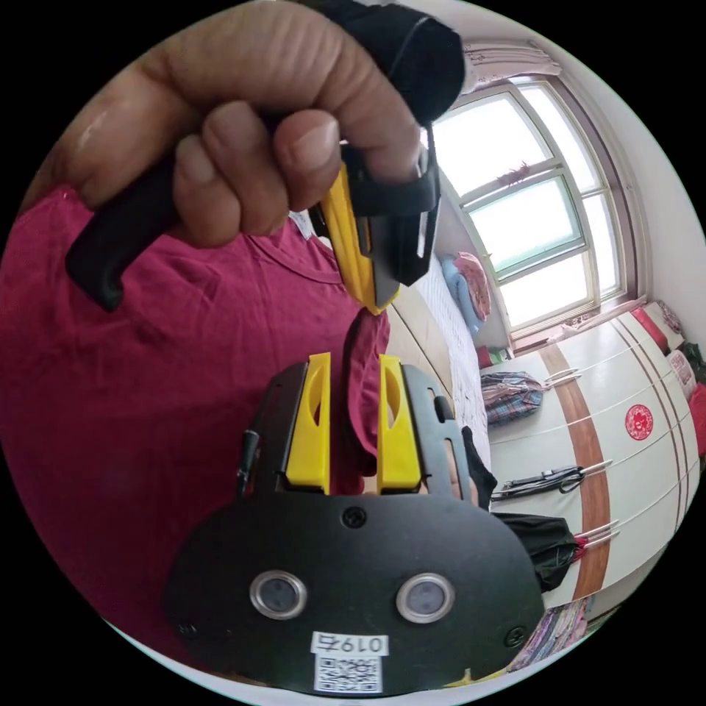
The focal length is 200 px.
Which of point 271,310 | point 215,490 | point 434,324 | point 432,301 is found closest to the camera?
point 215,490

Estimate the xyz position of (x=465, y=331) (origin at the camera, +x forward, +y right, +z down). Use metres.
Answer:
(2.641, 1.586, -0.415)

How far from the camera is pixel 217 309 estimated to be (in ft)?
0.794

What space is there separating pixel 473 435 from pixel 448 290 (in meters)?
2.084

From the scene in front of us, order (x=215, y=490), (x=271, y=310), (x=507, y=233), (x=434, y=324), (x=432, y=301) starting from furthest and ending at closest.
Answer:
1. (x=507, y=233)
2. (x=432, y=301)
3. (x=434, y=324)
4. (x=271, y=310)
5. (x=215, y=490)

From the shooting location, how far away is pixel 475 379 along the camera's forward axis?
211.3cm

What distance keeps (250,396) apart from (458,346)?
2.067 meters

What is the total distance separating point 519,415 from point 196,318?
387.5 cm

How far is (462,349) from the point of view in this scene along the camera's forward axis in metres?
2.031

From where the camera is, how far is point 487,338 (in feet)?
13.109

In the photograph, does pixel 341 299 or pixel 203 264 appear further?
pixel 341 299

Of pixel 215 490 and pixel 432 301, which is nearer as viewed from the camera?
pixel 215 490

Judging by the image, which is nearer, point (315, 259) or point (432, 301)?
point (315, 259)

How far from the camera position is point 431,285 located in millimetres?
1772

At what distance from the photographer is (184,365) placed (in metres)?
0.194

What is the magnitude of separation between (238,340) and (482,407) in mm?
2393

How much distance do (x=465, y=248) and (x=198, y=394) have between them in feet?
13.503

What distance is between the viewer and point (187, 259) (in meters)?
0.212

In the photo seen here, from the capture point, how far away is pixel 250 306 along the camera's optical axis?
0.935 feet

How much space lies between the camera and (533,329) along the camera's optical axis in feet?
11.733

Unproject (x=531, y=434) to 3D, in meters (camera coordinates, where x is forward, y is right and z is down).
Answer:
(2.362, 2.791, 1.158)

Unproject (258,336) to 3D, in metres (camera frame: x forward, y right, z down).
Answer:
(0.285, -0.142, -0.036)

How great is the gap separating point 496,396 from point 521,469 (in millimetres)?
1278
